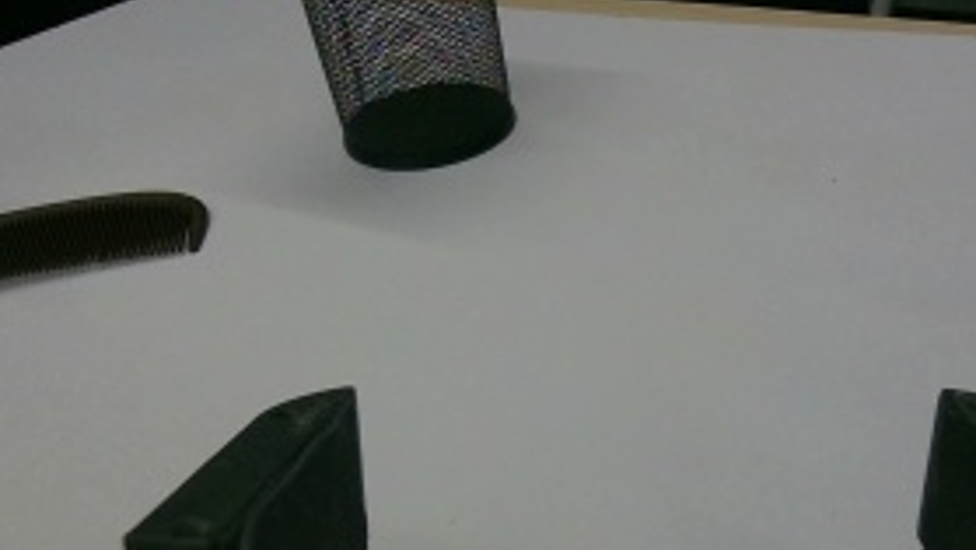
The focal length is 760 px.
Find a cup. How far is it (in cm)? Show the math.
Location: (404, 22)
Edges: (328, 72), (501, 44)
Size in pixels = √((501 − 328)² + (72 − 44)²) = 175 px
Actual size ≈ 7.5 cm
Distance = focal length × actual size / size in pixels = 760 × 7.5 / 175 = 32.6 cm
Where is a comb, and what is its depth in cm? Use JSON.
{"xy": [127, 225], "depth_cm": 31.7}
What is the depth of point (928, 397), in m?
0.213
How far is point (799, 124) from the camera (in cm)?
34.0
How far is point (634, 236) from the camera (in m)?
0.286
